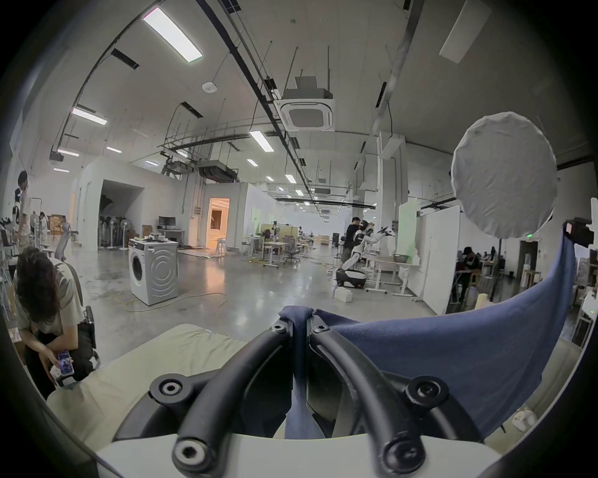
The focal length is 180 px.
Q1. What's the distance from my viewpoint to point (293, 239)?
A1. ~6.39 m

Q2. Where along the depth axis is point (363, 154), counting from the camera?
A2. ~6.03 m

Q3. what is distance between point (272, 236) and point (417, 162)
A3. ~6.33 m

